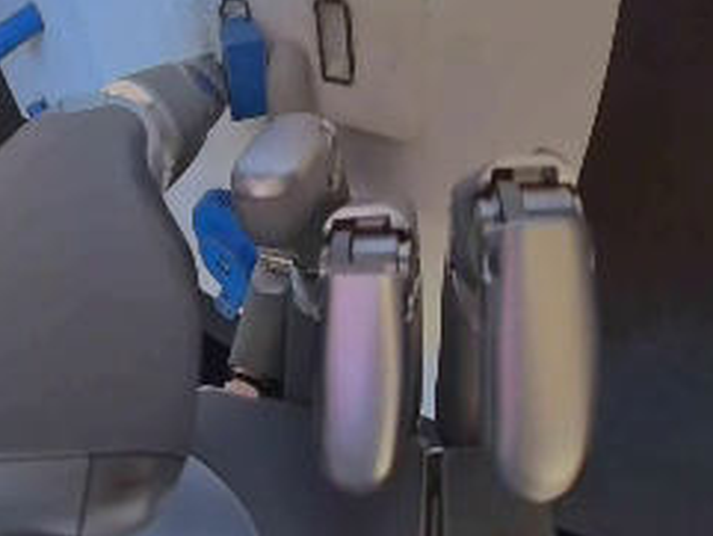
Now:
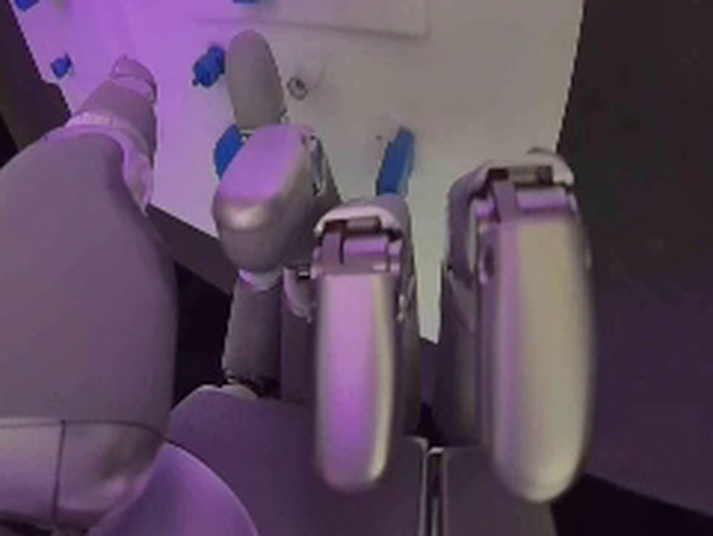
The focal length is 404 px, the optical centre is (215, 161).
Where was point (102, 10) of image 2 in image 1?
[75, 63]
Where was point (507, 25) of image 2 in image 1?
[506, 134]
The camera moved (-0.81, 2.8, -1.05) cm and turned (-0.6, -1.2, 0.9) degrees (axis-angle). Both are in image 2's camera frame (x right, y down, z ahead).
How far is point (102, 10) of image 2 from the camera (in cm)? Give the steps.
Match in image 1: (75, 63)
Lens distortion: too large to triangulate
Depth by eye ≈ 24.3 cm
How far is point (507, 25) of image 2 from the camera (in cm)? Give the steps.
Match in image 1: (506, 134)
Lens distortion: too large to triangulate
Depth by eye ≈ 11.3 cm
